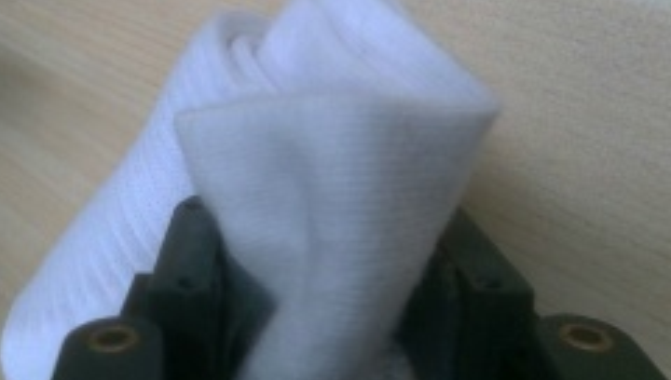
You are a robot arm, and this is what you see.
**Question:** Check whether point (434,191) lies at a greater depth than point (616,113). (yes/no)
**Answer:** no

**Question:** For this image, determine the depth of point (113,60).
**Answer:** 14.1 centimeters

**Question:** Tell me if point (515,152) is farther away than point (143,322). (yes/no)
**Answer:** yes

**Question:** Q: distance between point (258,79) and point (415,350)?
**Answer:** 4.5 centimeters

